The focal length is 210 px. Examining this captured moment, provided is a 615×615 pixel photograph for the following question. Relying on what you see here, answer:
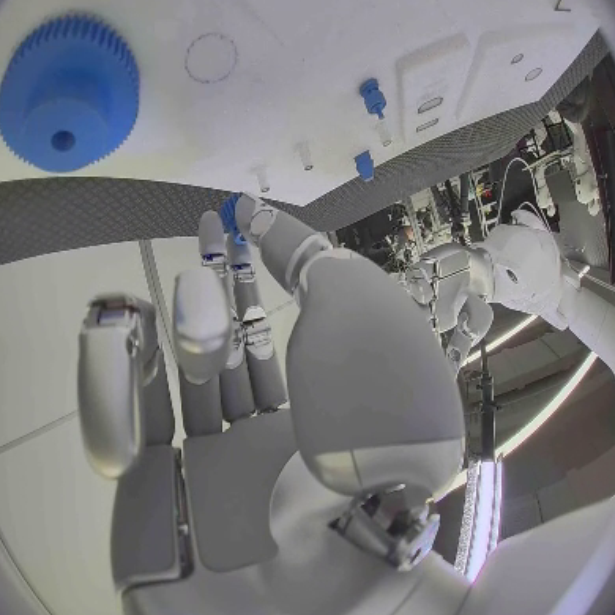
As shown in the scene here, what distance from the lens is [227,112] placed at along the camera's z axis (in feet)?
0.317

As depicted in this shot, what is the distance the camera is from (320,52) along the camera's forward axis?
3.08 inches

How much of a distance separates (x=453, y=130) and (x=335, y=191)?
0.200 m

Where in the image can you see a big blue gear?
(67, 92)

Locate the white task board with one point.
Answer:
[317, 2]

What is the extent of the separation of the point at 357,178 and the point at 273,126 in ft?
0.699

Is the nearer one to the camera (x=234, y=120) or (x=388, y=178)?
(x=234, y=120)

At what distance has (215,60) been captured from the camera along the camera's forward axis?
63 mm

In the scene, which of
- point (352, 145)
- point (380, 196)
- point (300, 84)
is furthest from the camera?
point (380, 196)

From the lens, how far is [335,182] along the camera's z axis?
11.00 inches

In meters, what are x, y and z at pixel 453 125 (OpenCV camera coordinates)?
(0.178, -0.167, 0.182)

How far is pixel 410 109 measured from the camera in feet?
0.448

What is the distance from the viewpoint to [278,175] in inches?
7.94

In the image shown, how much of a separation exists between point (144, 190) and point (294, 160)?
13.6 centimetres

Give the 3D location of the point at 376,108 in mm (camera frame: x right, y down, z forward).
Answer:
(48, -106, 114)

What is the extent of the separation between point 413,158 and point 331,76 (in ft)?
0.839

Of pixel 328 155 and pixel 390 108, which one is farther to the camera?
pixel 328 155

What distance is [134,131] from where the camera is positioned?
7.2 centimetres

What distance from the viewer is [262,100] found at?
99 millimetres
